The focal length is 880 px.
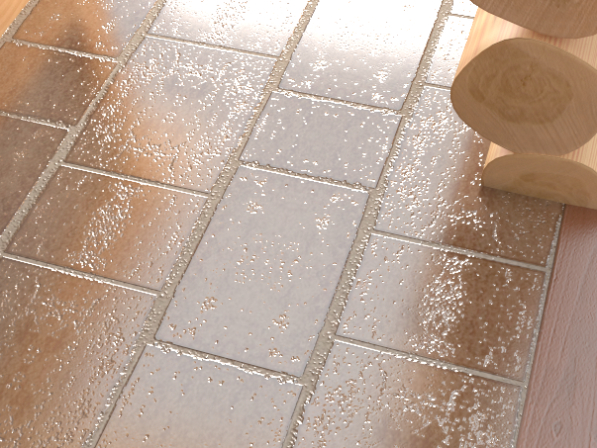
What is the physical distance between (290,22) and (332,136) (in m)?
0.48

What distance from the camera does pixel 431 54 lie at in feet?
7.96

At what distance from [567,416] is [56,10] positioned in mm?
1861

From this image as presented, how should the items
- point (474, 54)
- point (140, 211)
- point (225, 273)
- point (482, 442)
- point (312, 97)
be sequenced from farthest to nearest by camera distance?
1. point (312, 97)
2. point (140, 211)
3. point (225, 273)
4. point (474, 54)
5. point (482, 442)

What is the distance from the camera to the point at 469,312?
1898 mm

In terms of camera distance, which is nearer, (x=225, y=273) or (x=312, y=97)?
(x=225, y=273)

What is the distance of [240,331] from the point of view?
1.91 m

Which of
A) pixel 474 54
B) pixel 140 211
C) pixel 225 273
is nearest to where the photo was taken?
pixel 474 54

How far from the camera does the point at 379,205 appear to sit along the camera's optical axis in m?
2.10

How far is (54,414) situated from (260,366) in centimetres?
44

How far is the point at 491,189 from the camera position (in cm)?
211

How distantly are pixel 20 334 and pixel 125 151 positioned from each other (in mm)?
568

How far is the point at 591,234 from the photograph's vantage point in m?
2.01

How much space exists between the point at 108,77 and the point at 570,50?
4.19ft

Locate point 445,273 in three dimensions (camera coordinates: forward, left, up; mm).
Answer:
(1966, -329, -111)

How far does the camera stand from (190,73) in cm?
244

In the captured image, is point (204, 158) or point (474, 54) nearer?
point (474, 54)

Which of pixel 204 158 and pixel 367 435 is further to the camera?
pixel 204 158

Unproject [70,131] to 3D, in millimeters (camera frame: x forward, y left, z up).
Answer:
(2326, 598, 244)

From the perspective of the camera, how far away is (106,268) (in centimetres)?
204

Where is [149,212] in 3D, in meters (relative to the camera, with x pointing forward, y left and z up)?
(2.14, 0.36, 0.03)

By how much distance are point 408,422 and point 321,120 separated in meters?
0.88

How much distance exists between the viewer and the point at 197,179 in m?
2.19
